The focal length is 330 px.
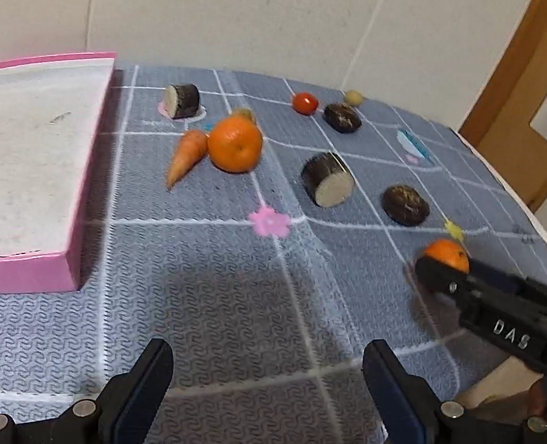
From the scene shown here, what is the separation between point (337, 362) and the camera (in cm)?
15.7

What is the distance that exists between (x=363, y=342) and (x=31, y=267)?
6.93 inches

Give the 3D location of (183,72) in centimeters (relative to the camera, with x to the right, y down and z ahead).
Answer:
(-11.3, -19.2, 37.0)

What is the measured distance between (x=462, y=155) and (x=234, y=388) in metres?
0.56

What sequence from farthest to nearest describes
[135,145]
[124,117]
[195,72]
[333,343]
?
[195,72]
[124,117]
[135,145]
[333,343]

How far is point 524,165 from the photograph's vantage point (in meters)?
0.87

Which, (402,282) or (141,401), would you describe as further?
(402,282)

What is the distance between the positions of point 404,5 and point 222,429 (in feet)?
1.89

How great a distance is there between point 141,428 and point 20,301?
105 mm

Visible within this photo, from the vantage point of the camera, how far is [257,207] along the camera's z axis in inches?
8.86

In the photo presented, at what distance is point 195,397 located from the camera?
12.3 cm

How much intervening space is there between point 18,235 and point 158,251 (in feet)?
0.29

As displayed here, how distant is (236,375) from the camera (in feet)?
0.45

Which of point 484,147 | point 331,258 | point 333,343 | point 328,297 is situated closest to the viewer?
point 333,343

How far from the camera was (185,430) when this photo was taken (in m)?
0.11

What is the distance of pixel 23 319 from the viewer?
0.12 m

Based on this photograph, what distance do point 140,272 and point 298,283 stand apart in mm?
89

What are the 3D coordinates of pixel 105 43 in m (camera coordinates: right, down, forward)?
(-0.212, -0.236, 0.330)

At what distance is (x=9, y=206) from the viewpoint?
155 millimetres

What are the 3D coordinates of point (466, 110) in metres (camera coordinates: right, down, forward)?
(0.438, -0.266, 0.616)

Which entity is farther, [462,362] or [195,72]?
[195,72]

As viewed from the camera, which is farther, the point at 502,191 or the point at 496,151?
the point at 496,151

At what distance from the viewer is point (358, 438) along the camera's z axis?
0.13m
